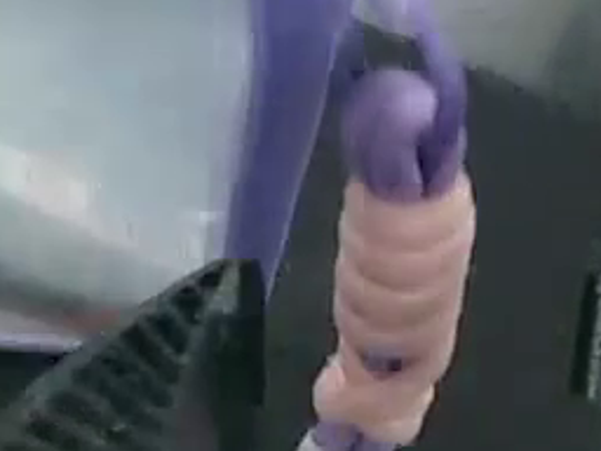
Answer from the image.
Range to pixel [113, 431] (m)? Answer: 0.103
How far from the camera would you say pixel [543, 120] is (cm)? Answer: 34.3
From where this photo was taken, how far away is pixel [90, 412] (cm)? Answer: 10.4
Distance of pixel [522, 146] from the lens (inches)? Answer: 13.1
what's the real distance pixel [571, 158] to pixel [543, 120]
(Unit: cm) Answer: 1.8
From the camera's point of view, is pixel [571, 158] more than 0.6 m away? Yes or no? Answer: no
